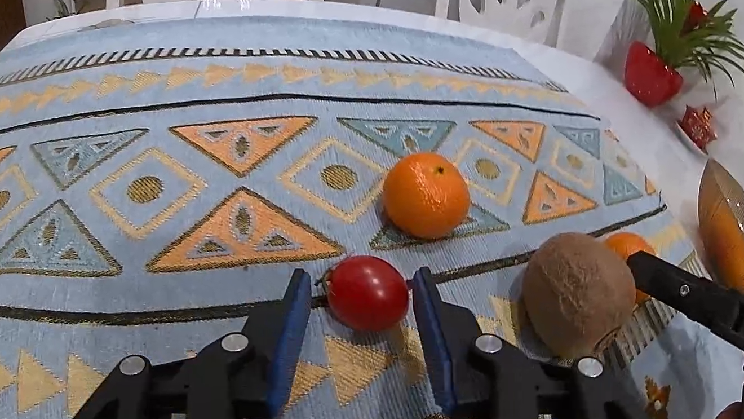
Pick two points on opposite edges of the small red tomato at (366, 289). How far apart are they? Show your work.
Physical size: about 2.9 cm
Edge pixels: (365, 254), (369, 332)
Size in pixels = sqrt((369 - 365)^2 + (332 - 254)^2) = 78 px
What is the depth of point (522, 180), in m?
0.218
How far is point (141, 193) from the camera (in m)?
0.145
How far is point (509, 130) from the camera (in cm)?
25.1
